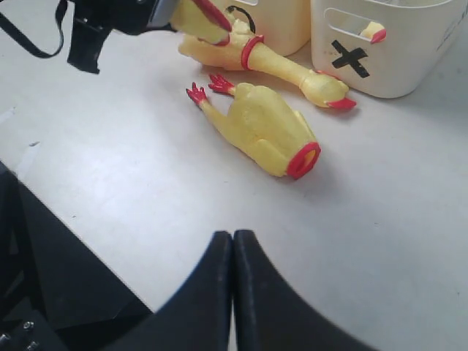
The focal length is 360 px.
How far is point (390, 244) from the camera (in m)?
0.374
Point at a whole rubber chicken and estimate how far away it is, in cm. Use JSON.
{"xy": [272, 133], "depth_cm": 41.5}
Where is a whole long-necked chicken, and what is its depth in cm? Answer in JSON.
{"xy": [243, 51], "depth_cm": 50.6}
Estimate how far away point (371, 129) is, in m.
0.464
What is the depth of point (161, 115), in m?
0.531
